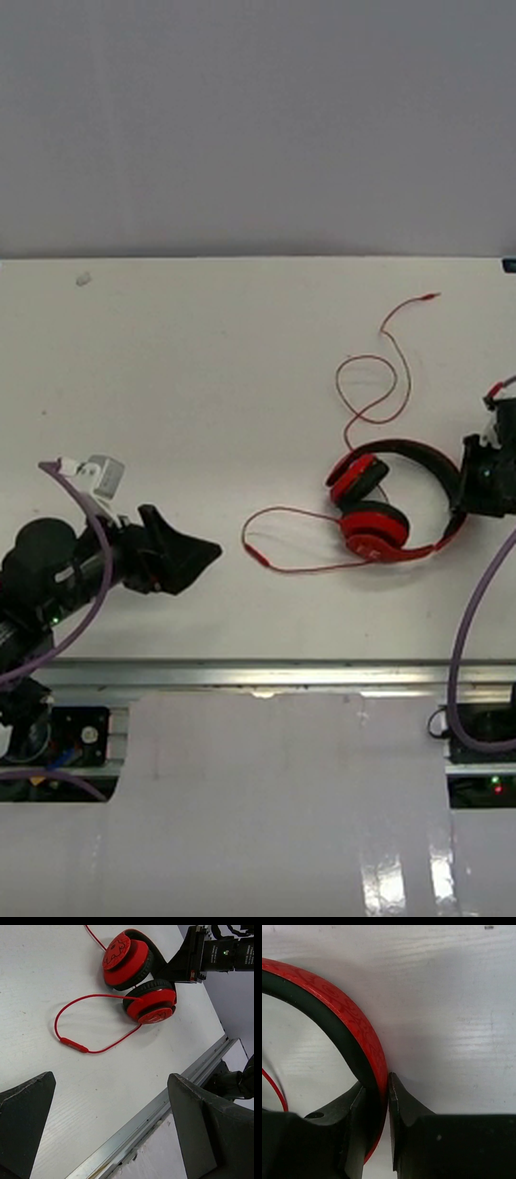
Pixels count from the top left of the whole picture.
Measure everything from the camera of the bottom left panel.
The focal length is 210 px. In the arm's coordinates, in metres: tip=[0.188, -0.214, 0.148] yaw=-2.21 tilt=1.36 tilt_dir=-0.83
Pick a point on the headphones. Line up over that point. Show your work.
Headphones: pixel (124, 954)
Going straight down, the gripper lands at: (39, 1101)
Offset right in the image ≈ 0.061 m
Offset up in the image ≈ 0.208 m
Image right, in the arm's axes = (cos(yaw), sin(yaw)) = (cos(-2.21), sin(-2.21)) = (-0.597, -0.803)
Image up, in the arm's axes = (-sin(yaw), cos(yaw)) = (0.803, -0.597)
Move = offset right · image right + offset up · image up = 0.061 · (-0.597, -0.803) + 0.208 · (0.803, -0.597) = (0.131, -0.173) m
Goal = tip + move = (0.188, -0.214) + (0.131, -0.173) = (0.319, -0.387) m
Distance to move = √(0.131² + (-0.173)²) = 0.217 m
Lined up before the move (within 0.02 m)? 0.217 ≥ 0.02, so no
